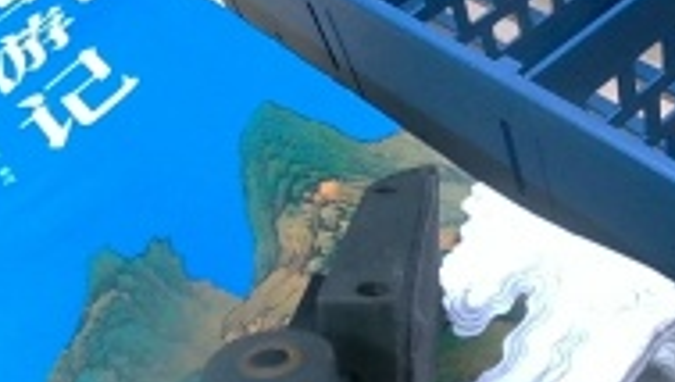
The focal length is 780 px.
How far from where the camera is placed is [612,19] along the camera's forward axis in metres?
0.177

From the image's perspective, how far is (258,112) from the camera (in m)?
0.165

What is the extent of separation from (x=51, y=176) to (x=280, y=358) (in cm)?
11.7

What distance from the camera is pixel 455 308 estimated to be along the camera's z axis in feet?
0.320

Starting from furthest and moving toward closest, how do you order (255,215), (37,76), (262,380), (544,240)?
(37,76)
(255,215)
(544,240)
(262,380)

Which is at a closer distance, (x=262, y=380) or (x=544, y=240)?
(x=262, y=380)

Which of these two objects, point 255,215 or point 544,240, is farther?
point 255,215

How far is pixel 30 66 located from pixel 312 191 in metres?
0.103

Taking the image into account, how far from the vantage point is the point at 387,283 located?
7.3 centimetres

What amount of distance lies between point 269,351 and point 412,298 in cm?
1.4

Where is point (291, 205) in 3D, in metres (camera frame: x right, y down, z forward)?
(-0.007, 0.002, 0.135)

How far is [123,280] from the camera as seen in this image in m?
0.130

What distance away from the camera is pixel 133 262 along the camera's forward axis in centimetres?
13.4

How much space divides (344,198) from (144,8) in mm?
102

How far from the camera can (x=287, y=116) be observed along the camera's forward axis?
161mm

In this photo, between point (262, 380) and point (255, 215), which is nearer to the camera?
point (262, 380)

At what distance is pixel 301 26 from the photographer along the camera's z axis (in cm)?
24.2

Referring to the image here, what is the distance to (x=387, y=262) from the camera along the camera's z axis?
0.252 ft

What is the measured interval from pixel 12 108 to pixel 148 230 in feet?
0.226

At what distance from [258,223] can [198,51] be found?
0.066 m

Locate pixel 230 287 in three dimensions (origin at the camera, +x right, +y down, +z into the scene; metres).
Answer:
(-0.015, 0.014, 0.118)

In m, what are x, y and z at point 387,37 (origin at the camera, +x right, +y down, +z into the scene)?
(0.012, -0.036, 0.185)

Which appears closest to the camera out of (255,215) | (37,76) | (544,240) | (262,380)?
(262,380)
